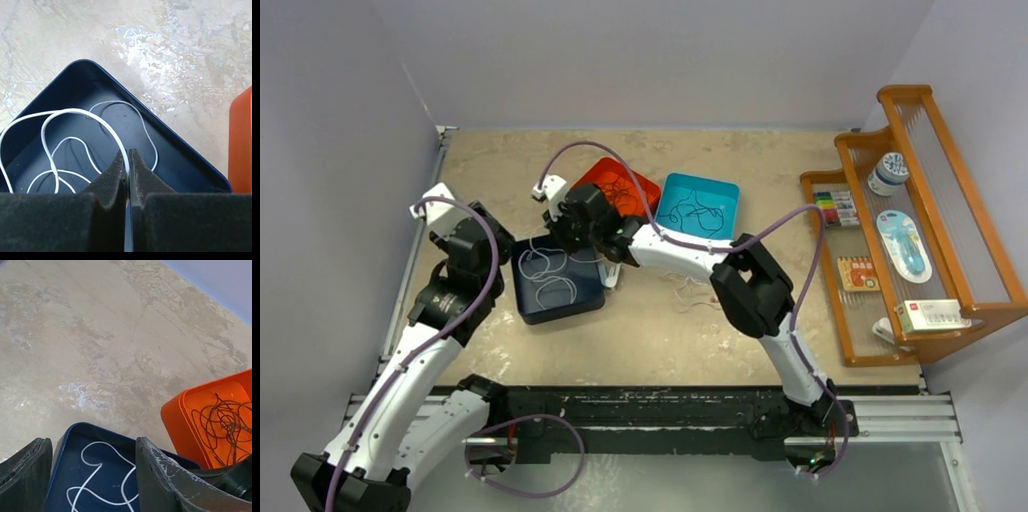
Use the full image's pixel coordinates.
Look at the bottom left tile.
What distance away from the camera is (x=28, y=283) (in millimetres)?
455

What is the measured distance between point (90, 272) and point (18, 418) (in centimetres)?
29.2

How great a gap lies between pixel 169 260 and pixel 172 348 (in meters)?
0.202

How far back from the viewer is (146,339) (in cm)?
49.8

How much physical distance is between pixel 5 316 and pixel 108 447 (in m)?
0.241

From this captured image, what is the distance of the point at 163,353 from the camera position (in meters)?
0.500

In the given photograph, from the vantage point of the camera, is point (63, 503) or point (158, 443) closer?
point (63, 503)

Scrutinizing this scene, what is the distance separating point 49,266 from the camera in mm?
484

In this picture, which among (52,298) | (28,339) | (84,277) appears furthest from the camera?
(84,277)

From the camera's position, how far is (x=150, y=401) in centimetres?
45.2

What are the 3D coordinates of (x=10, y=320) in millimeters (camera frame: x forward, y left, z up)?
(417, 169, 95)

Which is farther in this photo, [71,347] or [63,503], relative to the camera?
[71,347]

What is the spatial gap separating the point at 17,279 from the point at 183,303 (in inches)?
11.94

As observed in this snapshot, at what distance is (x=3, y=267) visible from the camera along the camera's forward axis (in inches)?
17.71

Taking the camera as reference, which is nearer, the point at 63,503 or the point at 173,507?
the point at 173,507

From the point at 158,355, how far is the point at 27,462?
0.411 m

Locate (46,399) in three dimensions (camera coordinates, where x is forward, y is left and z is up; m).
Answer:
(0.391, 0.109, -0.019)

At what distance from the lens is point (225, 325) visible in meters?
0.587

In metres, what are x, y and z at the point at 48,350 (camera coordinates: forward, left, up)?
(0.422, 0.114, 0.052)

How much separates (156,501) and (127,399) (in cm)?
35.0

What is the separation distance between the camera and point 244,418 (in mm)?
506

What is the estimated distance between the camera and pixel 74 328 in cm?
45.3

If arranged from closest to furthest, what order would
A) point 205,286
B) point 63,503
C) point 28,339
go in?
point 63,503, point 28,339, point 205,286
